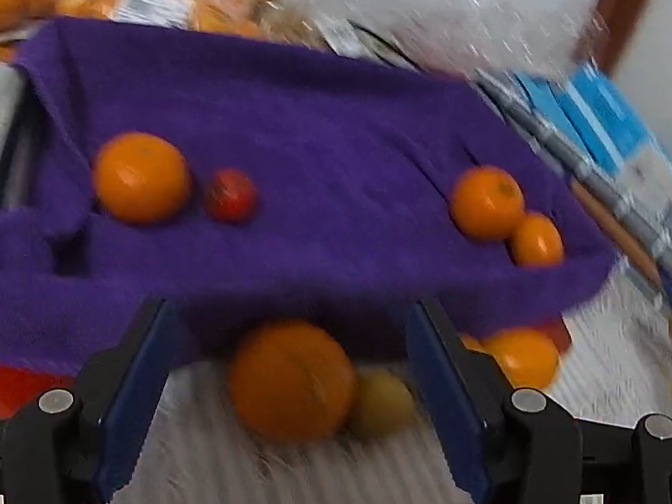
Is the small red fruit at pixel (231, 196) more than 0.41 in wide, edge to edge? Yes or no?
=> Yes
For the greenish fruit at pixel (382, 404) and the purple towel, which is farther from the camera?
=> The purple towel, I'd say.
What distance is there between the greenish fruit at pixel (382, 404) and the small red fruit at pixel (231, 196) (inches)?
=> Roughly 4.2 in in a straight line.
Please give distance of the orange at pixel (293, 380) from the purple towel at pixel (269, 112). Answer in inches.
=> ~8.0 in
